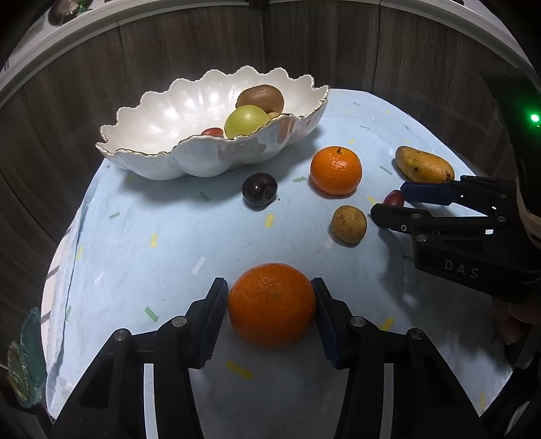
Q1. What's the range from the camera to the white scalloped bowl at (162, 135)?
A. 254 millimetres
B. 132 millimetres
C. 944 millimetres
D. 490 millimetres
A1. A

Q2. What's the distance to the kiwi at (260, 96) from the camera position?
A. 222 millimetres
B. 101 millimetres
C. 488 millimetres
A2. A

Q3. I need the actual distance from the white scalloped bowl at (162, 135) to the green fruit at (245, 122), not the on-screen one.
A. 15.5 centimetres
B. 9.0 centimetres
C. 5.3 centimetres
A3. A

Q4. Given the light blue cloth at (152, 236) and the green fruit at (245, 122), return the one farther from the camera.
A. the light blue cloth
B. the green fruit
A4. B

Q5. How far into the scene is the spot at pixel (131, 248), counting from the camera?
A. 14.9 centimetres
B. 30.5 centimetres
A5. A

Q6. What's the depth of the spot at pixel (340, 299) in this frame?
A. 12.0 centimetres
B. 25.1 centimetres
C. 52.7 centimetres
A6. A

